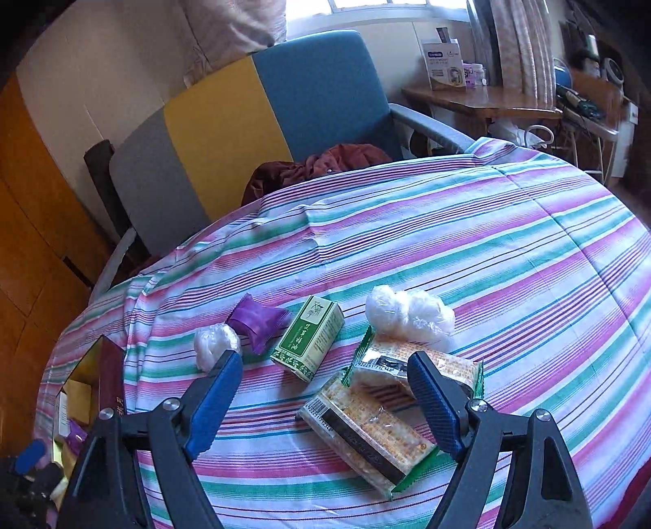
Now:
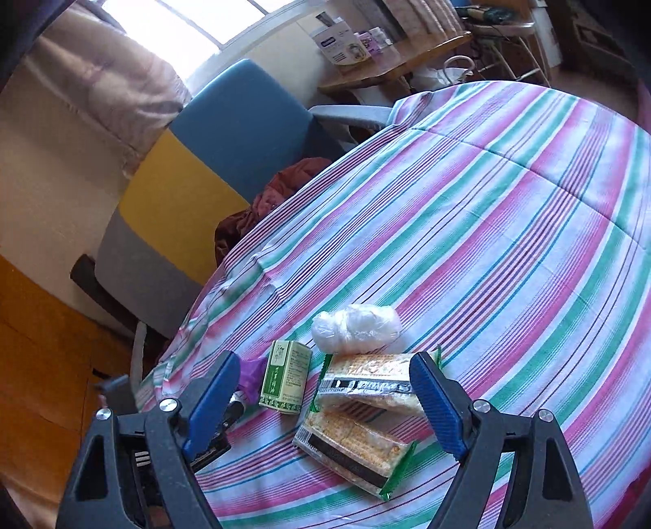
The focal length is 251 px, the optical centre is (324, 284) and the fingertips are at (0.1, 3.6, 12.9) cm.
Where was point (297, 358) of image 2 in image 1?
[332, 322]
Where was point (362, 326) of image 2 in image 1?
[424, 314]
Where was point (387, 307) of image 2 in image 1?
[447, 307]
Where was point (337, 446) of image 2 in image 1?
[357, 430]
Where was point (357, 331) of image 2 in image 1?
[417, 317]
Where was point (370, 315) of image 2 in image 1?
[435, 307]
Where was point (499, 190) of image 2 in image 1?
[554, 254]
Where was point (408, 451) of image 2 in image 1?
[432, 451]
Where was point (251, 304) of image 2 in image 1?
[281, 250]
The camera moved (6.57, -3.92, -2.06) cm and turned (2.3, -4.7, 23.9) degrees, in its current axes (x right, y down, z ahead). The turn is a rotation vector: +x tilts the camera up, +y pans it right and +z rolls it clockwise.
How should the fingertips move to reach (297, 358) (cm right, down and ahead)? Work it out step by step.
In image 1: (332, 322)
Lens distortion: small
Without the rotation = (332, 322) rotated by (-2.3, 4.7, -23.9) degrees = (369, 322)
Disparity in x = 369 − 297 = 72 px
Pixels from centre = 369 − 324 = 45 px
Depth = (focal length × move right − pixels from centre × move ahead) ÷ disparity = (251 × 6.57 − 45 × (-2.06)) ÷ 72 = (1649.07 − (-92.7)) ÷ 72 = 1741.77 ÷ 72 = 24.2 cm
Right of the camera ≈ -2.7 cm
Down from the camera ≈ 7.4 cm
From the fingertips = (right, down, depth) − fingertips = (-2.7, 7.4, 24.2) − (0.1, 3.6, 12.9) = (-2.8, 3.8, 11.3) cm
Between the fingers? no
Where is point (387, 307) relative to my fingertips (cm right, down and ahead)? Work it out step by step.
In image 1: (447, 307)
Lens distortion: too large to triangulate
Depth by eye ≈ 19.9 cm
Right of the camera ≈ 5.2 cm
Down from the camera ≈ 1.9 cm
From the fingertips = (right, down, depth) − fingertips = (5.2, 1.9, 19.9) − (0.1, 3.6, 12.9) = (5.1, -1.7, 7.0) cm
Between the fingers? no
